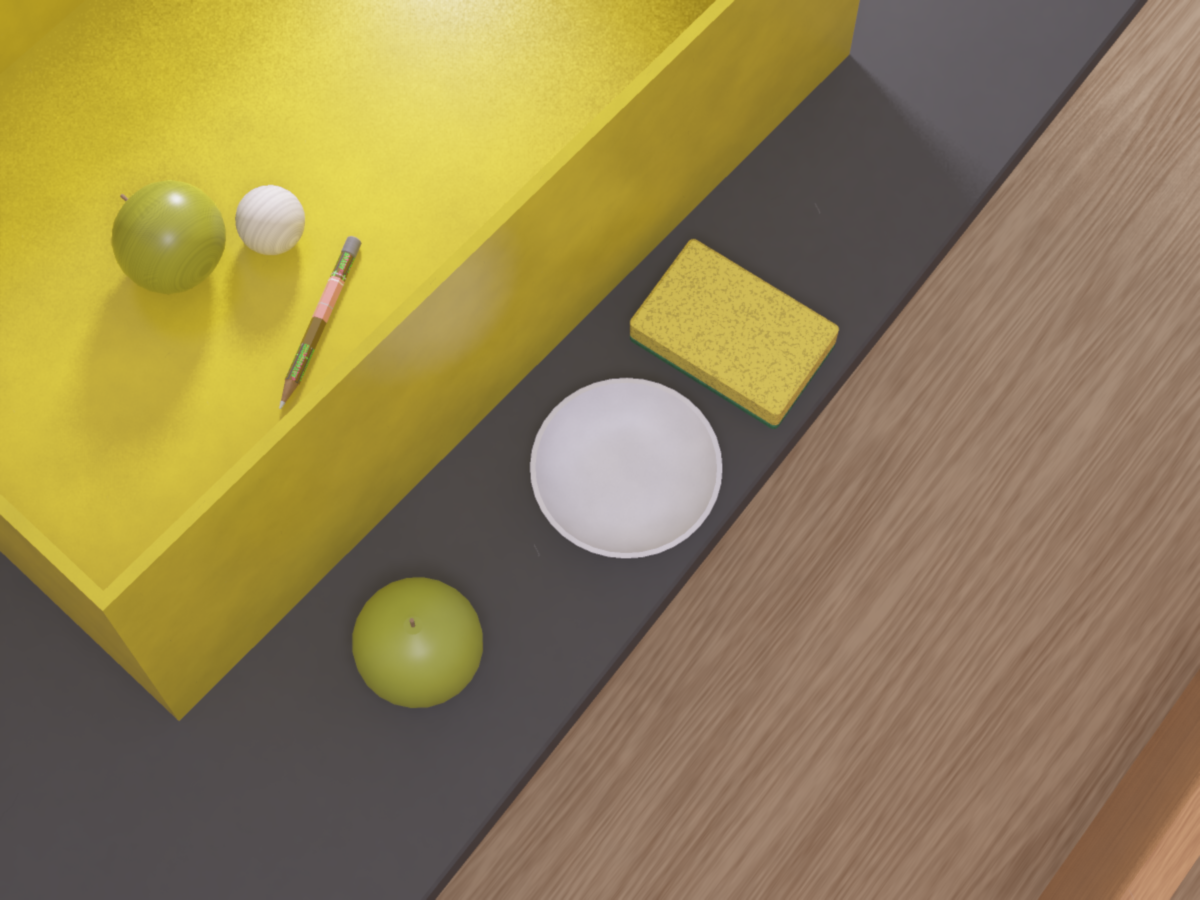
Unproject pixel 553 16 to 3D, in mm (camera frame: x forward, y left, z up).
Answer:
(1523, 30, 282)

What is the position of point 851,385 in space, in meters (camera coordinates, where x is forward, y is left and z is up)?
(2.254, -0.242, 0.062)

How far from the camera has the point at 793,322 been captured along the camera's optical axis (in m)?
1.419

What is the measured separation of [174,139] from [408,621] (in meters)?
0.382

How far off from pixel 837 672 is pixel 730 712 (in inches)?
4.17

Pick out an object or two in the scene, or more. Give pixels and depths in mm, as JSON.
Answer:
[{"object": "ball", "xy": [270, 220], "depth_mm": 1427}, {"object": "bowl", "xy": [626, 468], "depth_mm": 1411}]

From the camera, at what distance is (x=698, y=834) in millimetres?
2100

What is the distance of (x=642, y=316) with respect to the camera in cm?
142.1

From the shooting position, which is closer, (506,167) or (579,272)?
(579,272)

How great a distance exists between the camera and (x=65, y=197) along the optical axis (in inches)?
58.17

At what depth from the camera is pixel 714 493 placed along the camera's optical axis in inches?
54.47

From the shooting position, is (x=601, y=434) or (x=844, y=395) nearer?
(x=601, y=434)

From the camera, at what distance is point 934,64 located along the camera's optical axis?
151.3cm

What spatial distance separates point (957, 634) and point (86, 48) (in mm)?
1022

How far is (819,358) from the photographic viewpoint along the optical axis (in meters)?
1.414

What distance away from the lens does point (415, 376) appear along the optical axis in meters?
1.281

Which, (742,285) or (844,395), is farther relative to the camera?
(844,395)

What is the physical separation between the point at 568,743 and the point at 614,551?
2.576 ft
